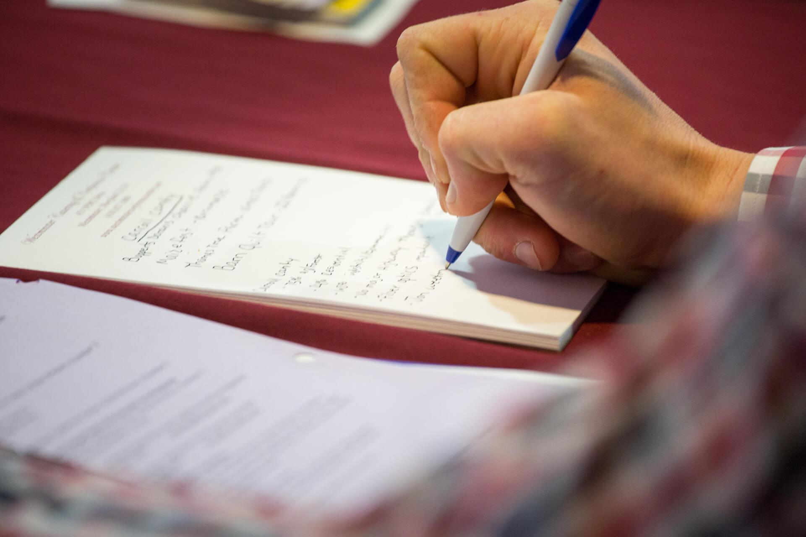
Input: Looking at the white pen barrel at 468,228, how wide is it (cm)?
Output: About 1.0 centimeters, judging by the image.
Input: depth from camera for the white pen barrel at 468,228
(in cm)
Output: About 47.7 centimeters from the camera.
